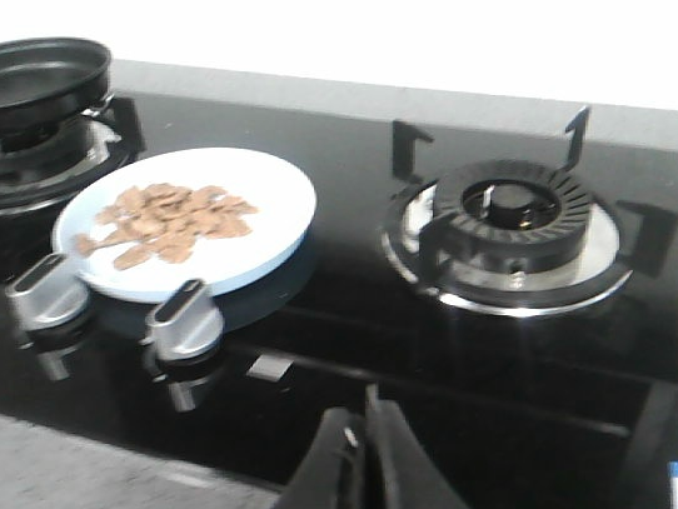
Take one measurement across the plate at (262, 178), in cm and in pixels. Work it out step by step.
Actual span: about 18.2 cm
Edge pixels: (53, 241), (314, 208)
Span in pixels = sqrt((314 - 53)^2 + (241 - 208)^2) = 263 px
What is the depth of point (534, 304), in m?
0.38
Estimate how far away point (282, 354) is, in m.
0.37
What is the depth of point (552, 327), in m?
0.38
